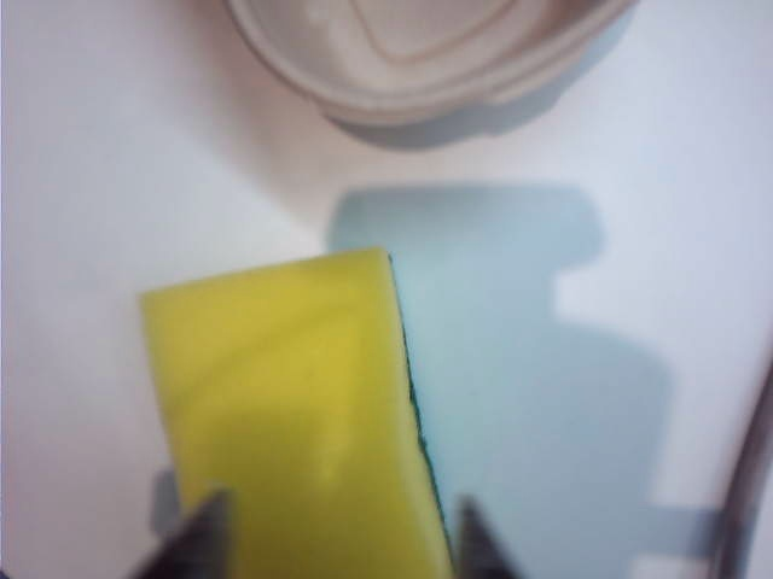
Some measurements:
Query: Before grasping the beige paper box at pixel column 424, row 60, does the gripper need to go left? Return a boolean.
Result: False
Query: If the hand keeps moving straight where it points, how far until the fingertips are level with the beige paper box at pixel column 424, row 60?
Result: Around 117 mm.
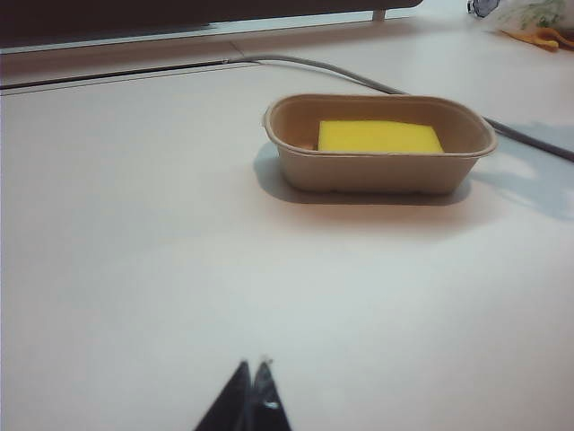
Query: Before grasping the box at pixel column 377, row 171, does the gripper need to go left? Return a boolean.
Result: False
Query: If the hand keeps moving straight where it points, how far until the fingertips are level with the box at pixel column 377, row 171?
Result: Around 225 mm.
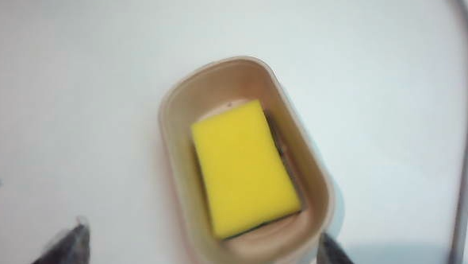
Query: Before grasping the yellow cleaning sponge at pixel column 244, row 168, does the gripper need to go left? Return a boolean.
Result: False
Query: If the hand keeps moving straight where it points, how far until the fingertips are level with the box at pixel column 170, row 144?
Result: Around 181 mm.
